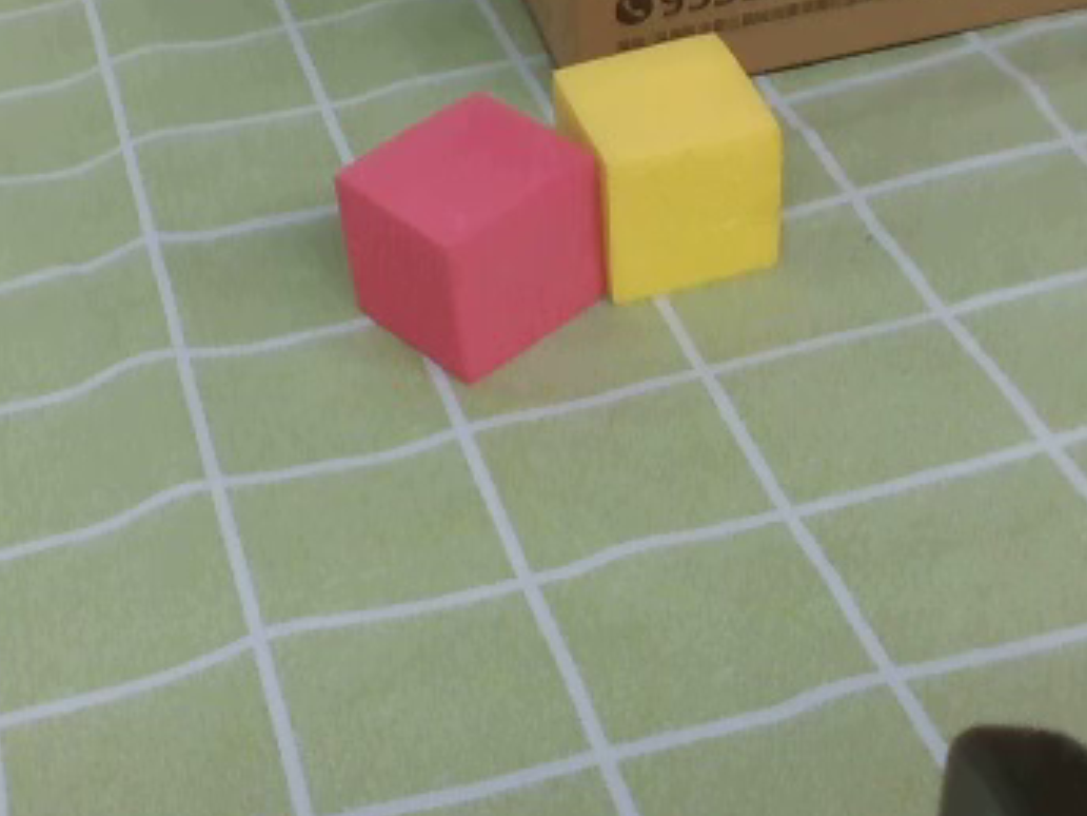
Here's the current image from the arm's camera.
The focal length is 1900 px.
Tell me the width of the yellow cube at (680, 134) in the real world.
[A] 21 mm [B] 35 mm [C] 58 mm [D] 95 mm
B
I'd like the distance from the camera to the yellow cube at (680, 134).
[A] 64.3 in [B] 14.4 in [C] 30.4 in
B
